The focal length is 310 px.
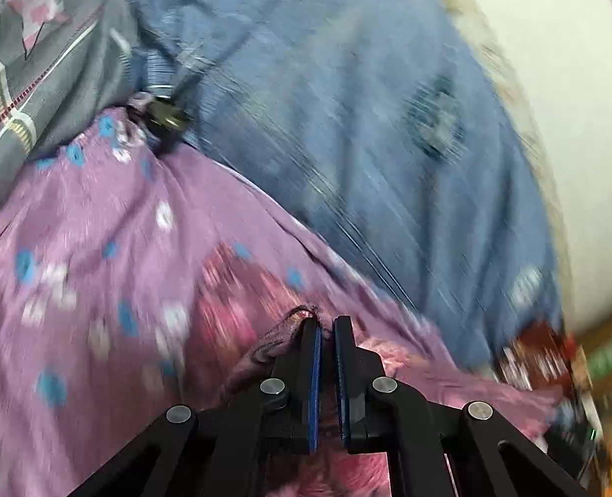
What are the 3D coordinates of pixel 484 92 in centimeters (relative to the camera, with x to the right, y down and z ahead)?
(34.2, -30.7, 46.8)

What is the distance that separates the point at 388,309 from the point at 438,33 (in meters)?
0.501

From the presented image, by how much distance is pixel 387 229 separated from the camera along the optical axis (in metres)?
0.507

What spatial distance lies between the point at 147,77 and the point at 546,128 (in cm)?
101.4

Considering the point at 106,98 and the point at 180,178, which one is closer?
the point at 106,98

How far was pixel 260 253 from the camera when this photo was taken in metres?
0.396

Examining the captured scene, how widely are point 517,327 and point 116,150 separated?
1.029m

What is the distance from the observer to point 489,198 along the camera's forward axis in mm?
536

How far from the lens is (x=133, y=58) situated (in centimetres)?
28.4

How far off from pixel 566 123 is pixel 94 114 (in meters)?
1.156

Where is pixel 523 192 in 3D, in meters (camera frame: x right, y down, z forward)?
(0.527, -0.137, 0.605)

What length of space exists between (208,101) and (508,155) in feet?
1.983

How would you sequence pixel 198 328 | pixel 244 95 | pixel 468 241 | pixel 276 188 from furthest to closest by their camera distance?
pixel 468 241, pixel 276 188, pixel 244 95, pixel 198 328

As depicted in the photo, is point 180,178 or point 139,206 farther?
point 180,178

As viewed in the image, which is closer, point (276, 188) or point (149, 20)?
point (149, 20)

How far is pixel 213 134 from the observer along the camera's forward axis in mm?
388

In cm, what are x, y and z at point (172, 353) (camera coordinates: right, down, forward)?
(-12.0, 9.2, 24.4)

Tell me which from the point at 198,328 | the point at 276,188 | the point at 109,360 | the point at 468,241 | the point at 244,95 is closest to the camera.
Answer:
the point at 109,360

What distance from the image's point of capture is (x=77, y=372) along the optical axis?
175mm

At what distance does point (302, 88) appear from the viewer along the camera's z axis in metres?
0.372

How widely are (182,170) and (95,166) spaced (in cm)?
13.6

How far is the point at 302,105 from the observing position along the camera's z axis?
38.4 cm

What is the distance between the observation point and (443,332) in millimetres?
654
